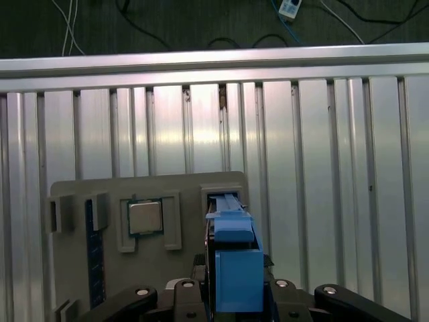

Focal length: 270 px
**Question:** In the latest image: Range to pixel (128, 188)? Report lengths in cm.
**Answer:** 27.9 cm

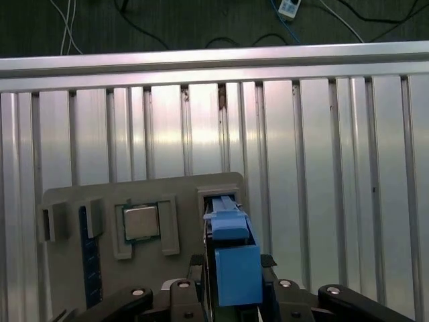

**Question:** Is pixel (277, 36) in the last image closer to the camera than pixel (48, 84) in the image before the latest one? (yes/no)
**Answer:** no

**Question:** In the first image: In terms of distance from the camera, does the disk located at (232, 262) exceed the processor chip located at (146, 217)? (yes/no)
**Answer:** no

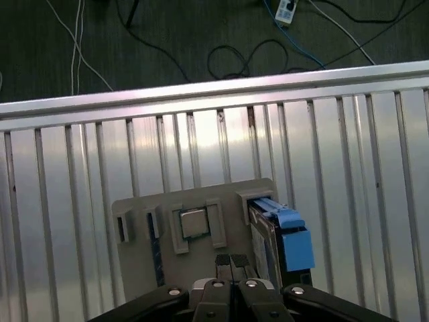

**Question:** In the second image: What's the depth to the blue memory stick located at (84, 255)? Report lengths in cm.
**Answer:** 24.5 cm

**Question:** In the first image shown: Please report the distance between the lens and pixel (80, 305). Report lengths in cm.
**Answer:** 27.4 cm

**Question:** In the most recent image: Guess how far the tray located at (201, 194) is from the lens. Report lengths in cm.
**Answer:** 33.7 cm

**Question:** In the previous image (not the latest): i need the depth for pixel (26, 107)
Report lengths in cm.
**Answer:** 28.1 cm

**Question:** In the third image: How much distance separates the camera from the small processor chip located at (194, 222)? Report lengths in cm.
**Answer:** 32.7 cm

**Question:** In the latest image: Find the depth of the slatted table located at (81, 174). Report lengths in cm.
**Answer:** 34.4 cm

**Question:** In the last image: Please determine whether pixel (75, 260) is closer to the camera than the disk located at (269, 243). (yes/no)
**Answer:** no

